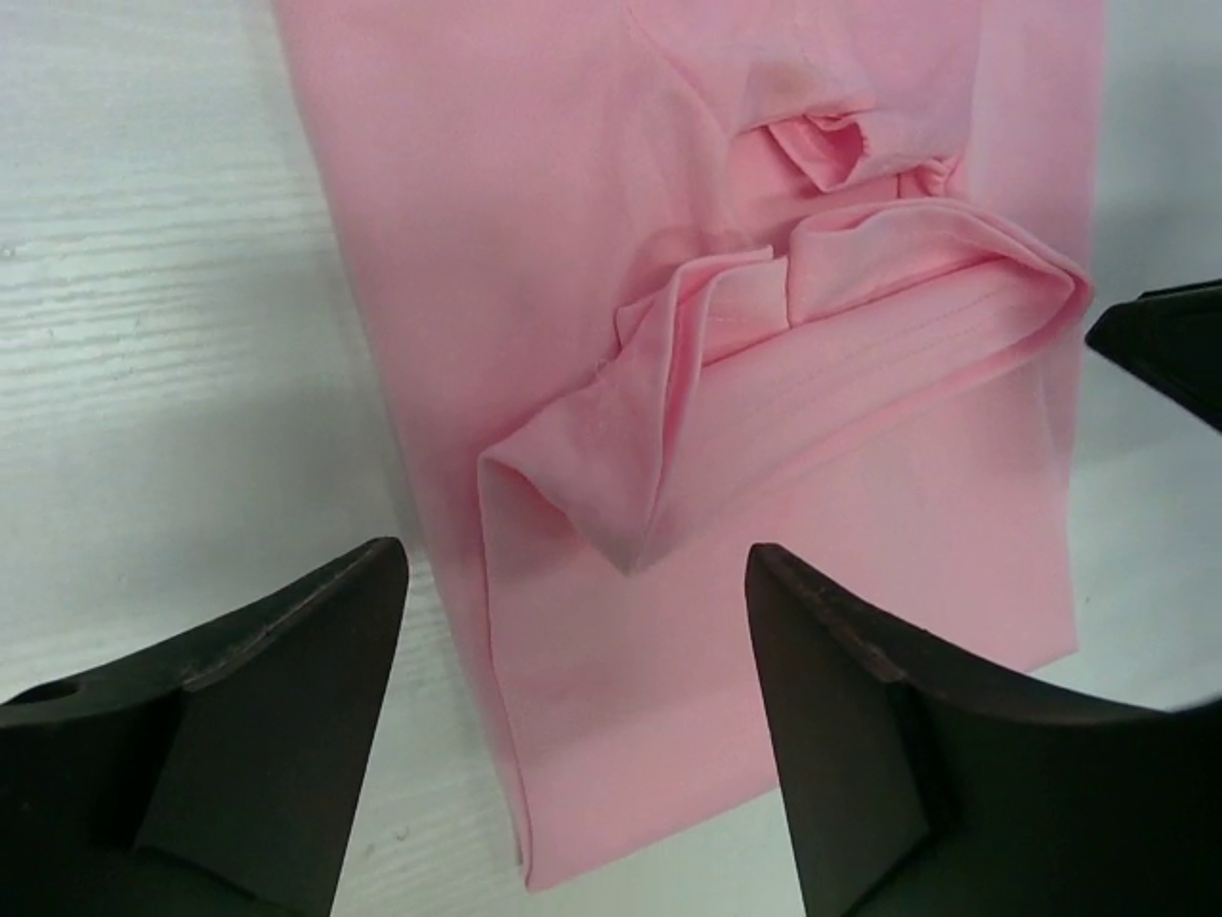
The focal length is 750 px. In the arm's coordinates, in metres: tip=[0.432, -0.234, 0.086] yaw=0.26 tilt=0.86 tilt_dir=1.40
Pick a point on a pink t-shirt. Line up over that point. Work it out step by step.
Pink t-shirt: pixel (718, 276)
Spot straight below the gripper: (496, 513)
Gap right in the image ≈ 0.048 m
Gap up in the image ≈ 0.060 m
Image right, in the arm's axes = (cos(yaw), sin(yaw)) = (cos(0.26), sin(0.26)) = (0.966, 0.257)
Image up, in the arm's axes = (-sin(yaw), cos(yaw)) = (-0.257, 0.966)
Move = gap right × image right + gap up × image up = 0.048 × (0.966, 0.257) + 0.060 × (-0.257, 0.966) = (0.031, 0.070) m
Goal = tip + move = (0.432, -0.234) + (0.031, 0.070) = (0.463, -0.164) m
Length of the move = √(0.031² + 0.070²) = 0.077 m
Already lined up (within 0.02 m)? 0.077 ≥ 0.02, so no
